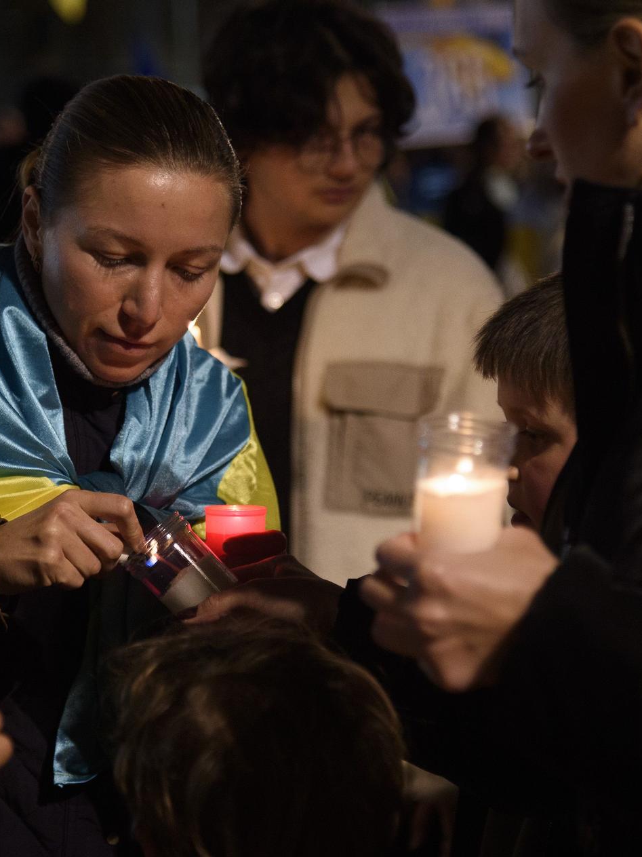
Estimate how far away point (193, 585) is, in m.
1.948
